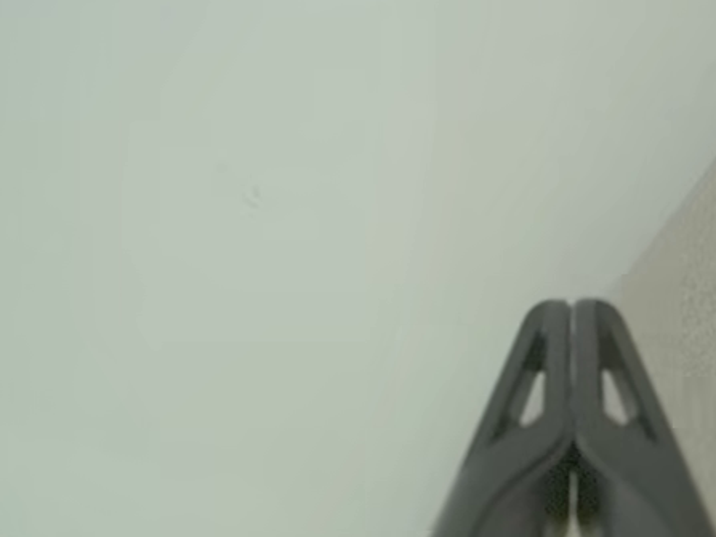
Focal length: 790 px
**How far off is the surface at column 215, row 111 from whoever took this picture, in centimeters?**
69.0

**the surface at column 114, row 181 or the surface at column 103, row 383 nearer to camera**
surface at column 114, row 181

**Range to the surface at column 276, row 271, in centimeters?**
77.3

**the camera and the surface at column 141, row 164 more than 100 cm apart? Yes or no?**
No

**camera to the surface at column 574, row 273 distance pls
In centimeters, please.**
67.9

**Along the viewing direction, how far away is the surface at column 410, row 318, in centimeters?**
76.0

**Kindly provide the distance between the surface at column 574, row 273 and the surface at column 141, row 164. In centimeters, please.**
38.6

